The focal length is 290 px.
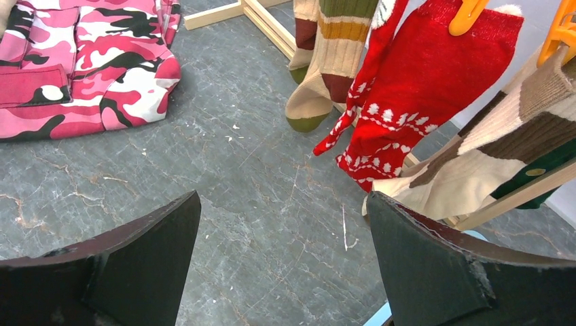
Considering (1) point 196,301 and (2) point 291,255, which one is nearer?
(1) point 196,301

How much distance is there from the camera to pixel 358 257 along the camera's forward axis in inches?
15.58

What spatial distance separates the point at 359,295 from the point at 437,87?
0.896ft

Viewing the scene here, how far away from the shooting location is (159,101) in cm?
43.9

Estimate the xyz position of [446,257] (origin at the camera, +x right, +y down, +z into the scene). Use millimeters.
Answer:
(42, 24, 76)

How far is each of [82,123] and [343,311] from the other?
44.1 centimetres

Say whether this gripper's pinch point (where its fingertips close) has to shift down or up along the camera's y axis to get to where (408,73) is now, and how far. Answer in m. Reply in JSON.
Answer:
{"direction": "up", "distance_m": 0.084}

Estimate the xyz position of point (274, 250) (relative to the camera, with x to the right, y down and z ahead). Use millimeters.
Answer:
(-16, 114, 386)

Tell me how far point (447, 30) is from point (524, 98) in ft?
0.21

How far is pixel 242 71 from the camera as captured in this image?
54.8 centimetres

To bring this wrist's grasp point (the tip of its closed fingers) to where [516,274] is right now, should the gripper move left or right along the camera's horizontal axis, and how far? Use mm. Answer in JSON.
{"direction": "right", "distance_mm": 44}

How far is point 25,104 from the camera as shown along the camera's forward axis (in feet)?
1.36

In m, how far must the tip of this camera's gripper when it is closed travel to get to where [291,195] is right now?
0.28

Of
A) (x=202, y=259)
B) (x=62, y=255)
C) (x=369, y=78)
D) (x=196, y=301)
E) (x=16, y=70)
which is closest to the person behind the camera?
(x=62, y=255)

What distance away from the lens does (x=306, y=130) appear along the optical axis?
0.46 m

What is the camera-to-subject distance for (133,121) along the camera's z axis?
1.447 ft

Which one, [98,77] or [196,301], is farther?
[98,77]

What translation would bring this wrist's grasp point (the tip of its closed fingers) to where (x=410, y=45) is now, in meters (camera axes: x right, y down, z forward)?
(0.088, -0.099, 0.053)

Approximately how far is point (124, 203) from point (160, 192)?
4.7 centimetres

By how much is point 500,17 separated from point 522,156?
0.10 metres

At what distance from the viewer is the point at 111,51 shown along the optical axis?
479mm

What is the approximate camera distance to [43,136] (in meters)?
0.41

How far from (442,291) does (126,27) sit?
606 mm

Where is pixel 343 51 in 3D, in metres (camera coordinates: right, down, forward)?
(0.053, -0.105, 0.275)

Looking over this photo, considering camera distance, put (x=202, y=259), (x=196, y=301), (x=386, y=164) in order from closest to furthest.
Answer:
(x=386, y=164), (x=196, y=301), (x=202, y=259)

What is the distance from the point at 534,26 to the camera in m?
0.42

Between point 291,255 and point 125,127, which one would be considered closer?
point 291,255
